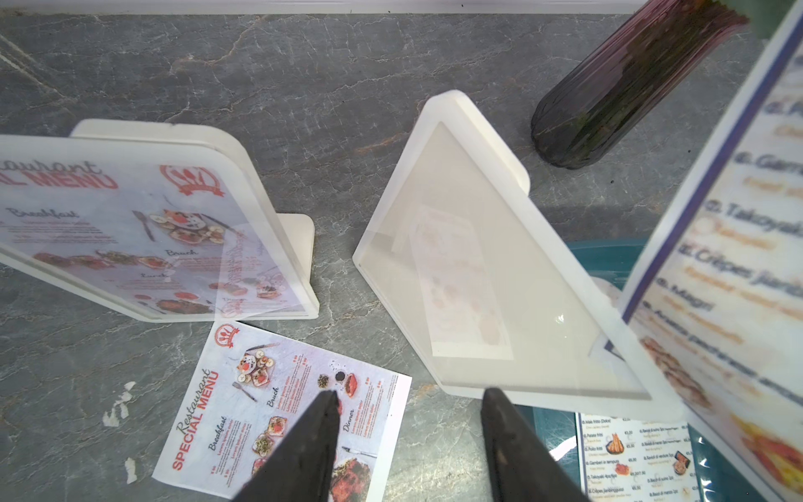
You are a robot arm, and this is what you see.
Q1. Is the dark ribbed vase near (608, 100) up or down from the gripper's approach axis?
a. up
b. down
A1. a.

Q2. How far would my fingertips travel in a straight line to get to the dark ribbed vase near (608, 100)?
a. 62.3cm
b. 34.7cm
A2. b.

